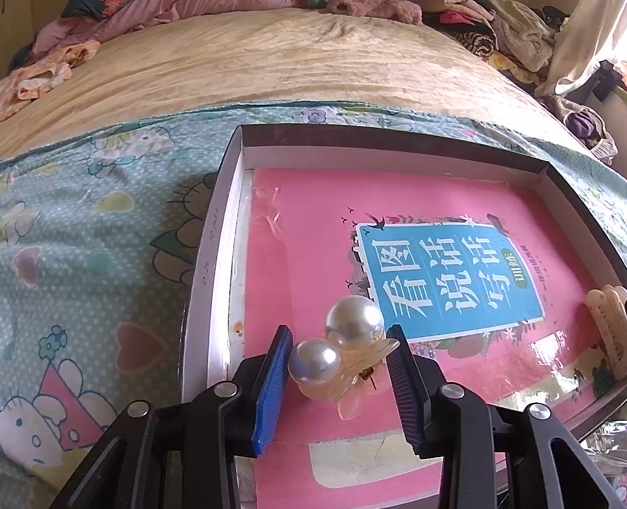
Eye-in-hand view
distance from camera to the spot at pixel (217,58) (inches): 16
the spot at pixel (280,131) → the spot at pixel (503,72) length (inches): 63
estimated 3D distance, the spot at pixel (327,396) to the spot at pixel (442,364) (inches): 3
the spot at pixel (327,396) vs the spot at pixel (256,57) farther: spot at pixel (256,57)
